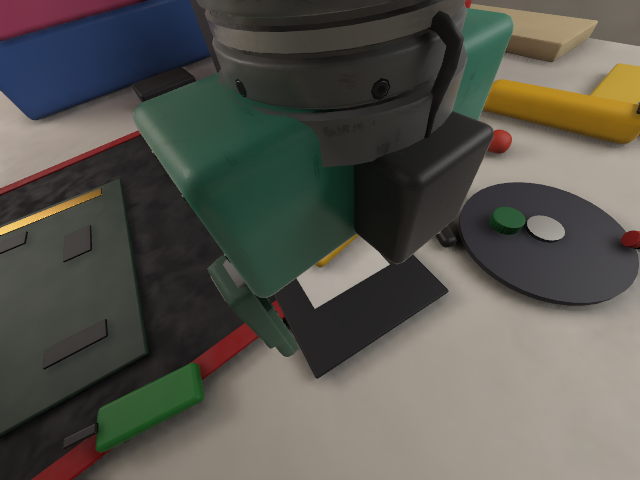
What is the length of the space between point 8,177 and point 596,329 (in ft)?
3.448

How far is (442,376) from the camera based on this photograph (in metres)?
0.267

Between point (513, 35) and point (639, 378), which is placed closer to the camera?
point (639, 378)

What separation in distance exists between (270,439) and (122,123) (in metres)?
0.798

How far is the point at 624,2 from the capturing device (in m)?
1.207

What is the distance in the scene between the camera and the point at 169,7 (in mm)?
766

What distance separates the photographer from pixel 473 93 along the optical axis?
0.295 feet

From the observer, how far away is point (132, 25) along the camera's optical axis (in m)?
0.742

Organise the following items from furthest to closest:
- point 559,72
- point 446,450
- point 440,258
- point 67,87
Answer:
1. point 67,87
2. point 559,72
3. point 440,258
4. point 446,450

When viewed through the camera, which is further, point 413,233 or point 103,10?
point 103,10

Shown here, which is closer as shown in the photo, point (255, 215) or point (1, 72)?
point (255, 215)

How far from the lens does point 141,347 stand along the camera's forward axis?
0.304m

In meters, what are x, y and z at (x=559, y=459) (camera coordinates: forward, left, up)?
(0.221, -0.201, -0.185)

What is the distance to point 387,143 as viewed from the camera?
61mm

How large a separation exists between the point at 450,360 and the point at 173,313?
32.7 centimetres

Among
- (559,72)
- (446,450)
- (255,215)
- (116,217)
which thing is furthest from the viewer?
(559,72)

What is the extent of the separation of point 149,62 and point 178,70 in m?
0.214

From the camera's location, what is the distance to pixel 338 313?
304 mm

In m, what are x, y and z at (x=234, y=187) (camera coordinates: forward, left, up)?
(0.053, 0.017, 0.011)

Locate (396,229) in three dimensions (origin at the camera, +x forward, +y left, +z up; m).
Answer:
(0.072, -0.021, 0.003)

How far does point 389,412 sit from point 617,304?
0.916 ft

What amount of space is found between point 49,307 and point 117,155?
36.2 cm

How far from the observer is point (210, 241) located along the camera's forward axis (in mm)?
397
